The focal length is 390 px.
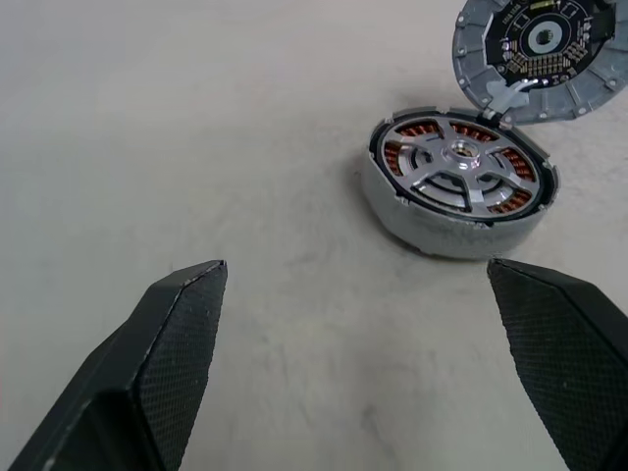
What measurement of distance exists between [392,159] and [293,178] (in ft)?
0.19

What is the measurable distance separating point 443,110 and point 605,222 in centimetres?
10.6

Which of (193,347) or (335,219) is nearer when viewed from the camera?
(193,347)

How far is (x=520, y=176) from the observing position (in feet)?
0.60

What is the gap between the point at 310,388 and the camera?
144 millimetres

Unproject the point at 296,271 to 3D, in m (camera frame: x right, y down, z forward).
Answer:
(-0.008, 0.016, 0.180)

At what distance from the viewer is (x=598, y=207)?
212 millimetres

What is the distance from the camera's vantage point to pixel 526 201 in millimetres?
177

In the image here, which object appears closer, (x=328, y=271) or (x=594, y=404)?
(x=594, y=404)

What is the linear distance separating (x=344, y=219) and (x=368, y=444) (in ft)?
0.35

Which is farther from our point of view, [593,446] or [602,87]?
[602,87]

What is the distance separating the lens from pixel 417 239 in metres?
0.18

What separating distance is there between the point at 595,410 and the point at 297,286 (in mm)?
124

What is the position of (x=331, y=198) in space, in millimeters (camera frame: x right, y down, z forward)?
(9, -21, 212)

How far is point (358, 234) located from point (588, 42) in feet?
0.47

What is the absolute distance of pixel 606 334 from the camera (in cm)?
6.2

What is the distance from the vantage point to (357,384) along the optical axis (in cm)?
14.7

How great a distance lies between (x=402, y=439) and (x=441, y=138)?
0.14m

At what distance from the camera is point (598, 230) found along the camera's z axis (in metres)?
0.20

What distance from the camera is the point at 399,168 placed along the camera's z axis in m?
0.19

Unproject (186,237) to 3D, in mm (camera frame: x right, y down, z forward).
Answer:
(-62, 0, 188)
